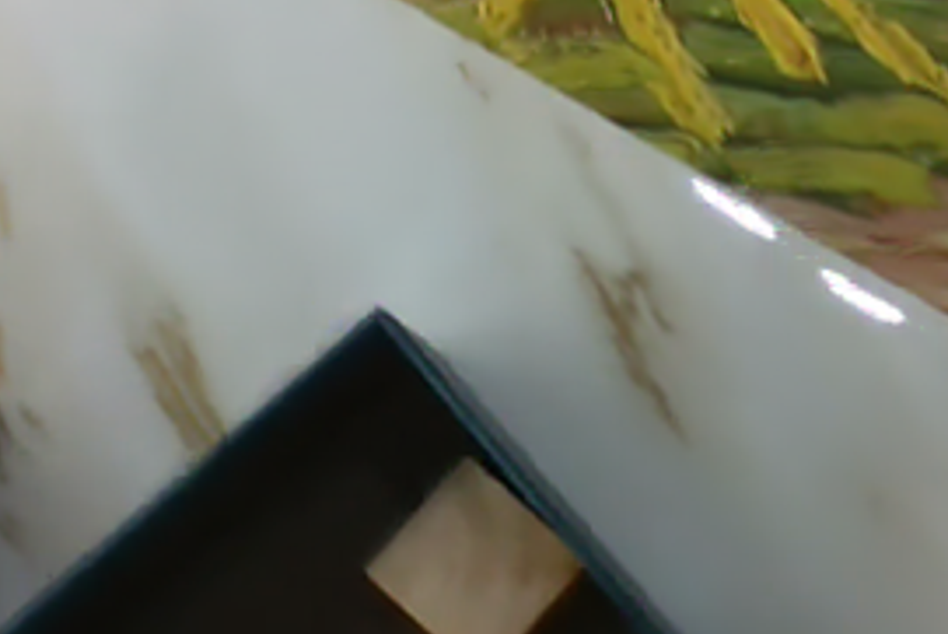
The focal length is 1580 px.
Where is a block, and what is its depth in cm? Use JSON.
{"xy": [474, 565], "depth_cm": 29.6}
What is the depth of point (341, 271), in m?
0.341
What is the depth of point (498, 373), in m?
0.333
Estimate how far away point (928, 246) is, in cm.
32.4
